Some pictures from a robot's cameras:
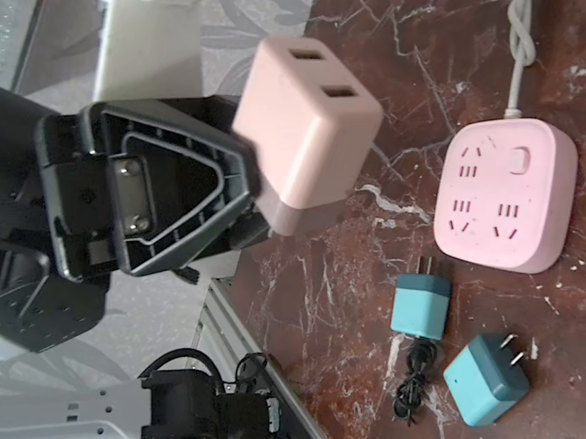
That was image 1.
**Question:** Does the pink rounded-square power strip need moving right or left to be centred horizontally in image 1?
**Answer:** left

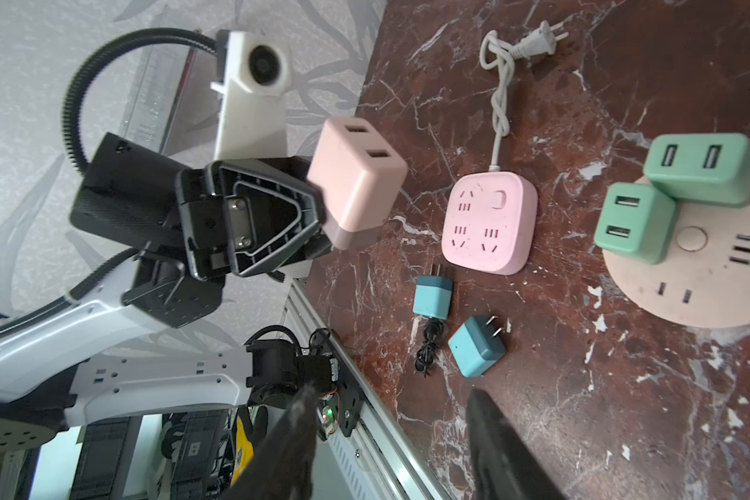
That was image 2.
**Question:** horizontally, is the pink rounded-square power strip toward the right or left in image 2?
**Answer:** right

